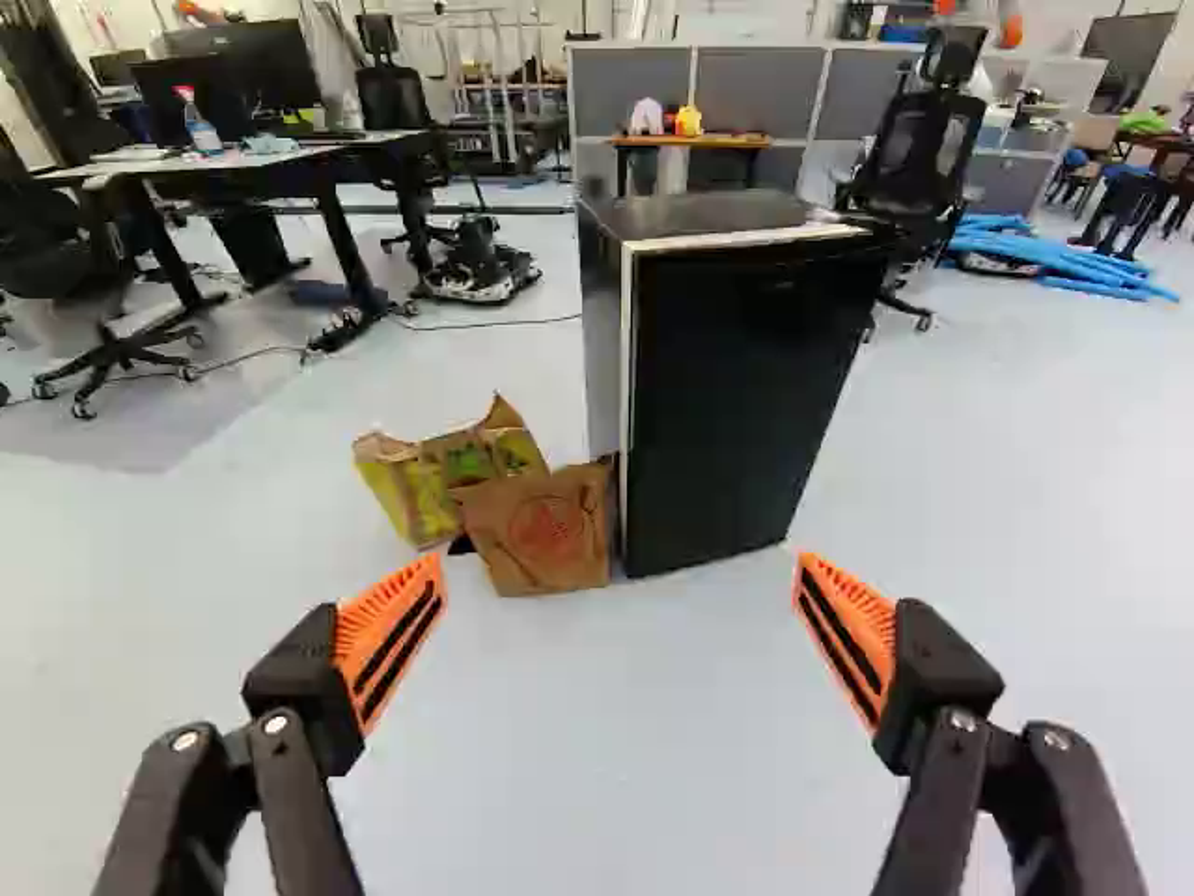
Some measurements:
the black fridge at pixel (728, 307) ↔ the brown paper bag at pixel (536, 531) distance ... 0.626 m.
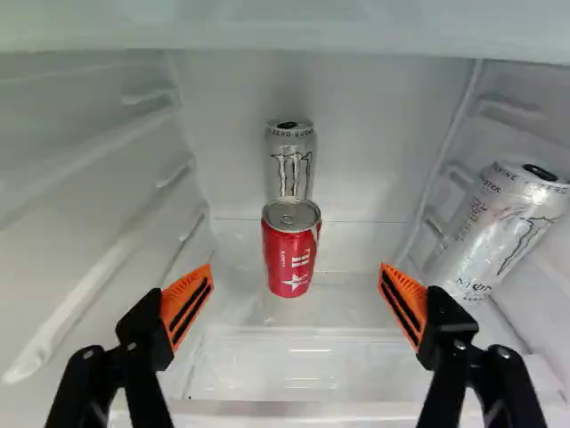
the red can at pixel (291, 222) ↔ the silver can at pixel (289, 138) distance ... 0.103 m.
